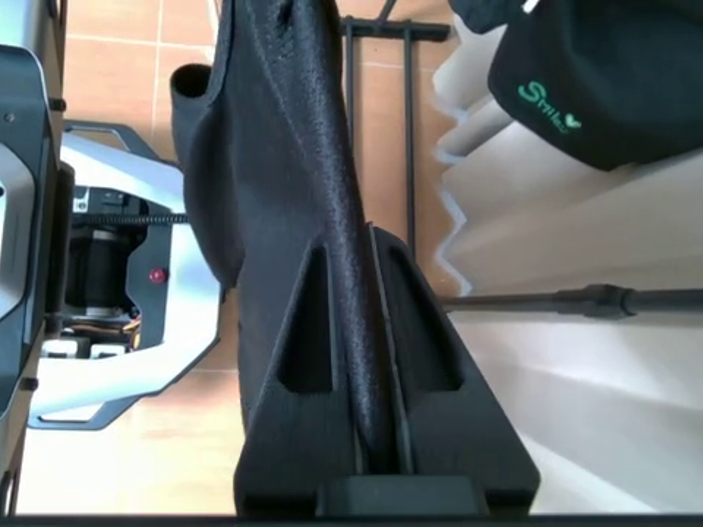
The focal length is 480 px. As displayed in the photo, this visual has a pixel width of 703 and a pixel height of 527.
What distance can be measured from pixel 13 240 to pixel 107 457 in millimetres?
992

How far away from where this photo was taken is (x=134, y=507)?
110.4 cm

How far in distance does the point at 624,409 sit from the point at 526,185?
1.422ft

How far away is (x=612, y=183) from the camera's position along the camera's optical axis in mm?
706

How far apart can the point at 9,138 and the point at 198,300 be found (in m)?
0.62

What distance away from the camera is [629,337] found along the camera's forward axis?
67.2 cm

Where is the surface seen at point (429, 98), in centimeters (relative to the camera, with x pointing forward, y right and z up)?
(128.6, 20.7, 44.3)

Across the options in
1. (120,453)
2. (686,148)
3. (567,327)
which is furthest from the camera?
(120,453)

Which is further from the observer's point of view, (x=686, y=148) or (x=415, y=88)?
(x=415, y=88)

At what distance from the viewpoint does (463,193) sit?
1207 mm

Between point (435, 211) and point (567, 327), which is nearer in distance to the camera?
point (567, 327)

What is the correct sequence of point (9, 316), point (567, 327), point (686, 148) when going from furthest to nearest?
point (567, 327) → point (686, 148) → point (9, 316)

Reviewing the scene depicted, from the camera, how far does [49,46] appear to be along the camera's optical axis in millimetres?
335

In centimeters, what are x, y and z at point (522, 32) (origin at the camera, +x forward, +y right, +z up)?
(60.0, 21.1, 28.8)

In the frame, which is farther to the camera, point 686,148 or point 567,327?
point 567,327

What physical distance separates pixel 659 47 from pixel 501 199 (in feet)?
1.78

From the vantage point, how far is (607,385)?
729 millimetres

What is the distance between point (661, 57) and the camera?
19.51 inches

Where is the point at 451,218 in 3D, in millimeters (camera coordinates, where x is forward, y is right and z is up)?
(1280, 263, 119)

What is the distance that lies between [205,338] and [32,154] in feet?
2.04

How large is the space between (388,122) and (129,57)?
671mm

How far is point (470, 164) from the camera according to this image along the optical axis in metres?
1.15

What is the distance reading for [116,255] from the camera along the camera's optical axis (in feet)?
3.03
